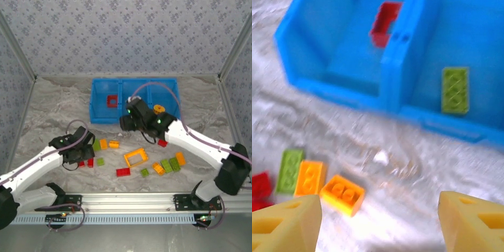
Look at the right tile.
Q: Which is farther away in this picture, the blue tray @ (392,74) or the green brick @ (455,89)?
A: green brick
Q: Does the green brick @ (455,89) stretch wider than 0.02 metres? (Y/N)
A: Y
